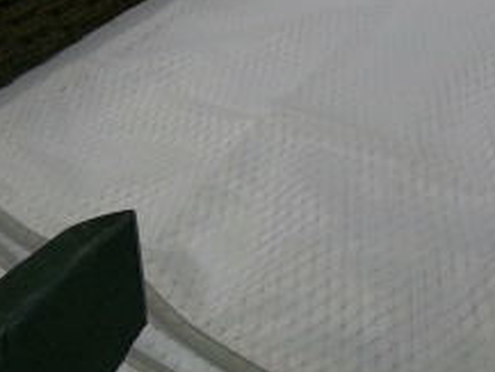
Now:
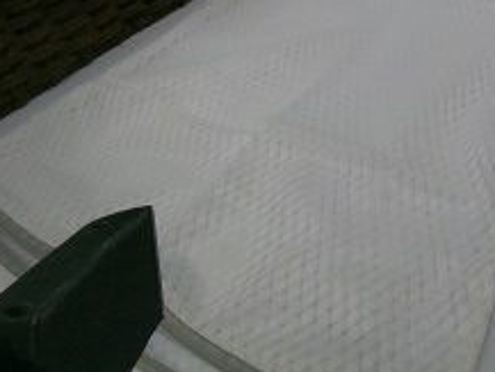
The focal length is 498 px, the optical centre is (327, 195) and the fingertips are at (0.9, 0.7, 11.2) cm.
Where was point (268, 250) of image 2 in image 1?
[275, 242]
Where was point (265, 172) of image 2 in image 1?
[270, 158]
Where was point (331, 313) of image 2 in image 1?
[345, 311]
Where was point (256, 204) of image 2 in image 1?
[261, 192]
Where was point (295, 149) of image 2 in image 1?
[301, 135]
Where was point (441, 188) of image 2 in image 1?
[457, 178]
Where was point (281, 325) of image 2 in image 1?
[291, 323]
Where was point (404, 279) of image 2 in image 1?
[421, 275]
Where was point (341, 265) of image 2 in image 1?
[353, 260]
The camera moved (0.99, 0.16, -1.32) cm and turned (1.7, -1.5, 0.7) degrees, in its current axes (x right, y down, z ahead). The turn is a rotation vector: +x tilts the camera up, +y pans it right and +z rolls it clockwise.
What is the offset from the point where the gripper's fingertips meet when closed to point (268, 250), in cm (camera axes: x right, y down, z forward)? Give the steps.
Match in image 1: (275, 242)
Lens distortion: small
With the camera's turn undone = (275, 242) rotated by (-1.7, 1.5, -0.7) degrees = (289, 257)
Shift in x = 289 - 268 = 21 px
Pixels from centre = 289 - 327 = -38 px
Depth = (focal length * move right - pixels from centre * move ahead) / shift = (498 * 0.99 - (-38) * (-1.32)) / 21 = (493.02 - 50.16) / 21 = 442.86 / 21 = 21.1 cm
Right of the camera = (x - centre x) * depth / focal length = (268 - 327) * 21.1 / 498 = -2.5 cm
Down from the camera = (y - centre y) * depth / focal length = (250 - 195) * 21.1 / 498 = 2.3 cm
Offset = (right, down, depth) - fingertips = (-2.5, 2.3, 21.1) - (0.9, 0.7, 11.2) = (-3.4, 1.6, 9.9) cm
Would the fingertips close on that exact spot? no
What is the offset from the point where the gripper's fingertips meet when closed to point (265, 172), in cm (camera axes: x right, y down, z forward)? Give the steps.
Match in image 1: (270, 158)
Lens distortion: small
With the camera's turn undone = (270, 158) rotated by (-1.7, 1.5, -0.7) degrees = (283, 174)
Shift in x = 283 - 265 = 18 px
Pixels from centre = 283 - 327 = -44 px
Depth = (focal length * move right - pixels from centre * move ahead) / shift = (498 * 0.99 - (-44) * (-1.32)) / 18 = (493.02 - 58.08) / 18 = 434.94 / 18 = 24.2 cm
Right of the camera = (x - centre x) * depth / focal length = (265 - 327) * 24.2 / 498 = -3.0 cm
Down from the camera = (y - centre y) * depth / focal length = (172 - 195) * 24.2 / 498 = -1.1 cm
Offset = (right, down, depth) - fingertips = (-3.0, -1.1, 24.2) - (0.9, 0.7, 11.2) = (-3.9, -1.8, 13.0) cm
Would the fingertips close on that exact spot? no
